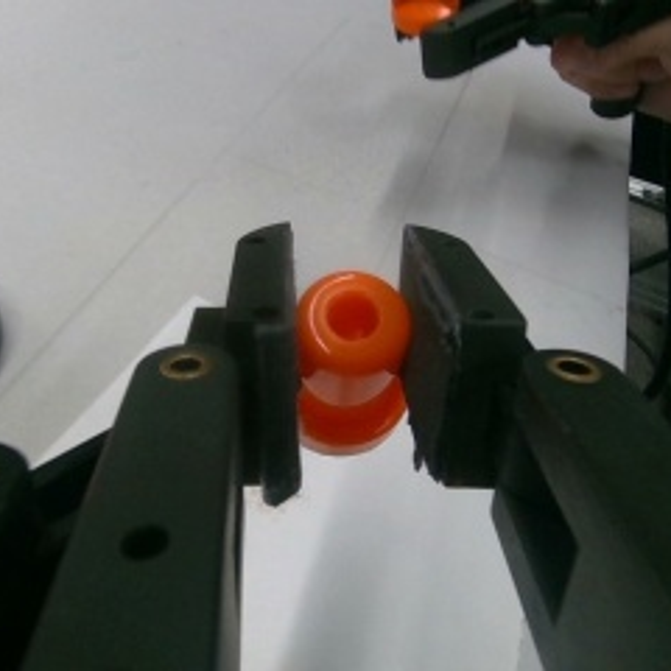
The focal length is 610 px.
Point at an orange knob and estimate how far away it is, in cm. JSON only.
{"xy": [350, 311], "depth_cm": 9.7}
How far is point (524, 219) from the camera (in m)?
0.300
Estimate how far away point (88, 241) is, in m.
0.241
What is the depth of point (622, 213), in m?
0.317
